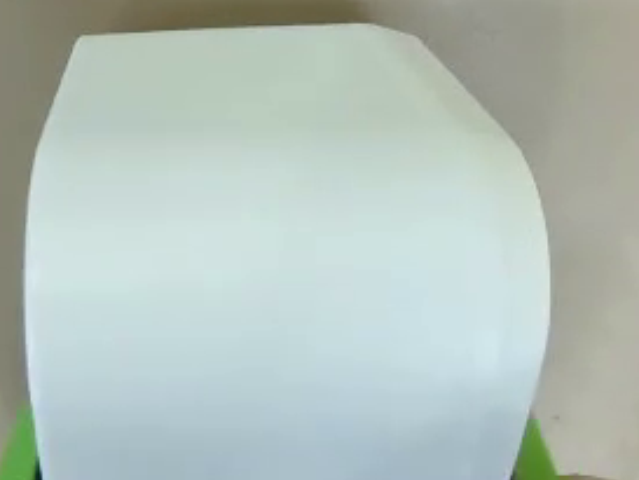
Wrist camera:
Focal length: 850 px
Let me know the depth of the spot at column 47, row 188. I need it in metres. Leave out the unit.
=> 0.072
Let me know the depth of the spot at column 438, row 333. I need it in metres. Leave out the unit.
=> 0.075
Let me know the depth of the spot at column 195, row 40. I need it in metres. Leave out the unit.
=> 0.104
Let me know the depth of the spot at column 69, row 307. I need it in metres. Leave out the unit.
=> 0.070
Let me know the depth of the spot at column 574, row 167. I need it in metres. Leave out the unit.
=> 0.154
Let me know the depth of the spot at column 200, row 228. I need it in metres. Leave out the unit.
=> 0.072
